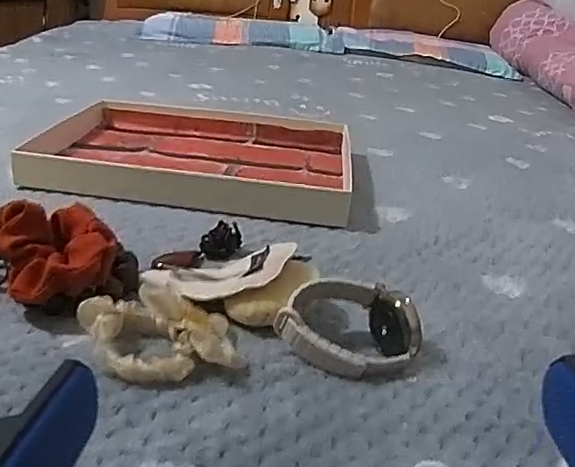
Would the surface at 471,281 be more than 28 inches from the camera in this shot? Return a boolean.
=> False
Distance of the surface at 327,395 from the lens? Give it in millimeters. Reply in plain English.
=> Looking through the camera, the surface at 327,395 is about 272 millimeters away.
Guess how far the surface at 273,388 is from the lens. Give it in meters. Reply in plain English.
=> The z-distance from the camera to the surface at 273,388 is 0.274 meters.
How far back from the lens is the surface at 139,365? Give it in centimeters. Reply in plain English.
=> The distance between the lens and the surface at 139,365 is 26.0 centimeters.
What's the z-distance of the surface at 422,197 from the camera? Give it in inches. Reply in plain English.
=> The surface at 422,197 has a depth from the camera of 21.8 inches.
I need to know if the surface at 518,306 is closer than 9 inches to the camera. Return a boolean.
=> False
